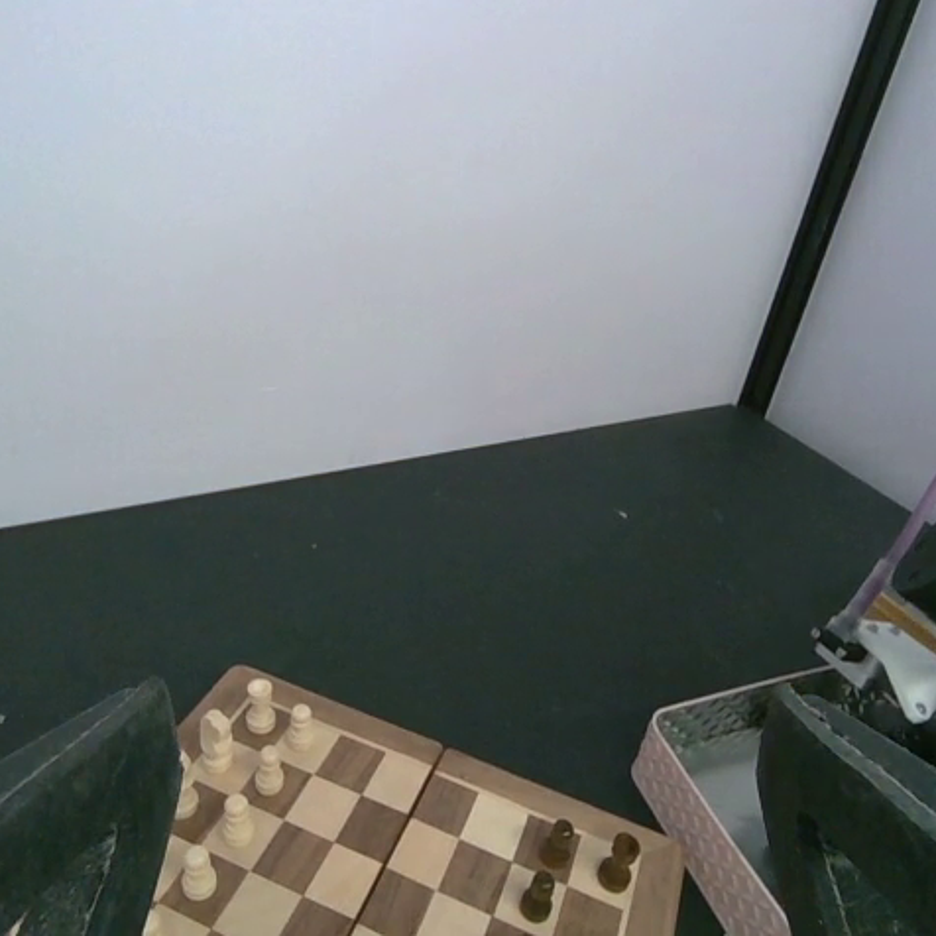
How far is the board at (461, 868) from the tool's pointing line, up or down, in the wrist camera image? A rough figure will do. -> Down 28 centimetres.
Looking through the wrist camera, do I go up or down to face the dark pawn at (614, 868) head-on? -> Down.
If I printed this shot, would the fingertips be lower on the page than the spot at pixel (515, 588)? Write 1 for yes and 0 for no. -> 1.
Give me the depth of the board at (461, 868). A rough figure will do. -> 39 centimetres.
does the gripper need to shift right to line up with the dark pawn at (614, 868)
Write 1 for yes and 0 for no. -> 1
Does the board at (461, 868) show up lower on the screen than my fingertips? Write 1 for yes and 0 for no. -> 1.
